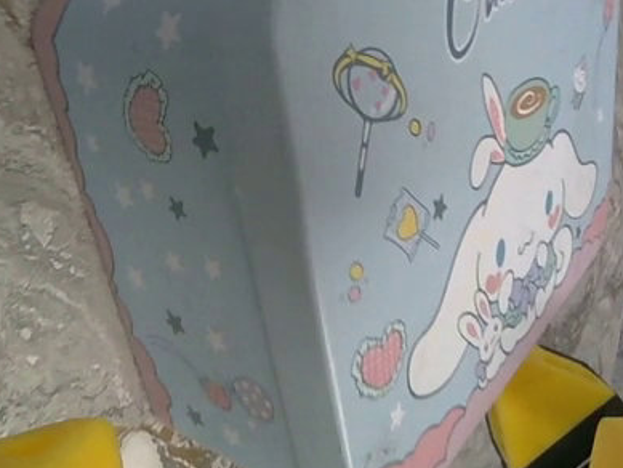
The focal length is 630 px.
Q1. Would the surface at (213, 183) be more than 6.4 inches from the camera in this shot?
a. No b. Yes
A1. a

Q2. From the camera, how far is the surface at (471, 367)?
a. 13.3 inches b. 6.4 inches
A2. b

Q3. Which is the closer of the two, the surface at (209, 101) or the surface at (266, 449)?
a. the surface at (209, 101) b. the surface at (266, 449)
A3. a

